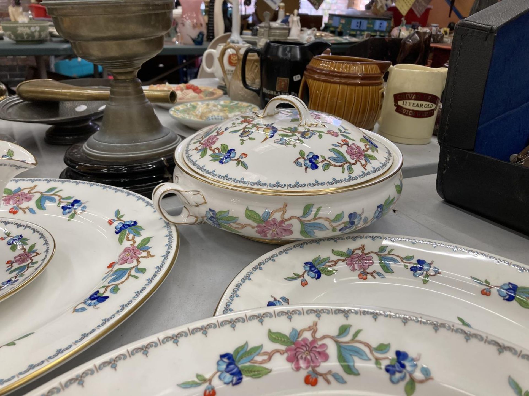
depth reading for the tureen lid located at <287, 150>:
52cm
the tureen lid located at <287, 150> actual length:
22cm
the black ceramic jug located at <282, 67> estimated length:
15cm
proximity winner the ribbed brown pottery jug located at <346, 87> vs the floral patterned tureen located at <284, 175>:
The floral patterned tureen
